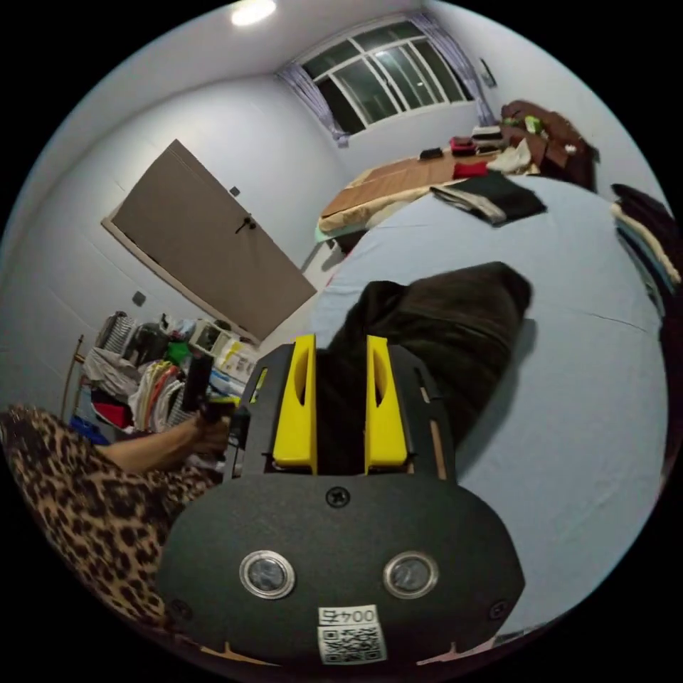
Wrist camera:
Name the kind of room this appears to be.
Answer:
A bedroom
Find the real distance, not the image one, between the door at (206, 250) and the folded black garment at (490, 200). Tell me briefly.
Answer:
Somewhere around 1.96m.
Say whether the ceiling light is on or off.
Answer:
On
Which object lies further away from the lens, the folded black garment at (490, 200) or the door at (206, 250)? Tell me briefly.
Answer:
The door is farther.
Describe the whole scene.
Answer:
A gripper with yellow fingers is held over a dark garment on a light blue surface in a room with pale walls. More folded clothes lie on the surface, and a bed with items on it stands beneath a window with purple curtains. To the left are a door, a cluttered pile of belongings, and a person in leopard-print clothing.
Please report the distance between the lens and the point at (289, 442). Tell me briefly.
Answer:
Its depth is about 0.06m.
